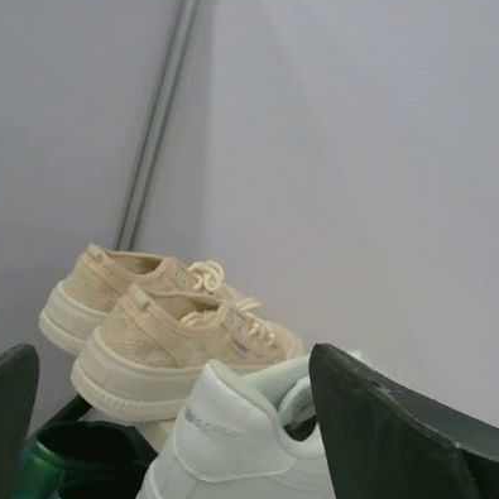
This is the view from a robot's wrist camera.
To check whether a tray fits between them, you run a ruler from the beige sneakers toward the chunky white sneaker. Which way in the picture does it point, left or right?
Answer: right
If your gaze crosses the photo side to side and lands on the chunky white sneaker later than the beige sneakers, which edge is it heading toward, right or left?
Answer: right
Suppose the image is mirrored top-to-bottom; is the beige sneakers then positioned lower in it than the chunky white sneaker?
Answer: yes
If the chunky white sneaker and the beige sneakers were lined up directly in front of the lens without changing how far each is from it, which would stay fully visible, the beige sneakers or the chunky white sneaker?
Answer: the chunky white sneaker
